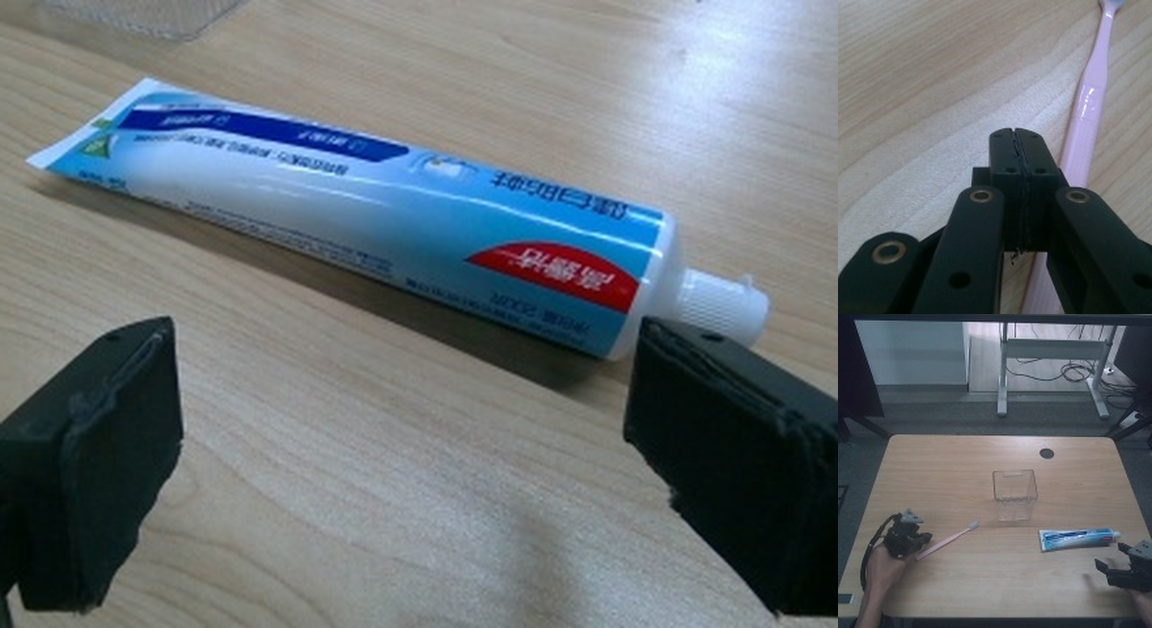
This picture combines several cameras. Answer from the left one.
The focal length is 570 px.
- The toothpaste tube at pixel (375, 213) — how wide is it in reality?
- 36 mm
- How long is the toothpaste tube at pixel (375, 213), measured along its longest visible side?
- 209 mm
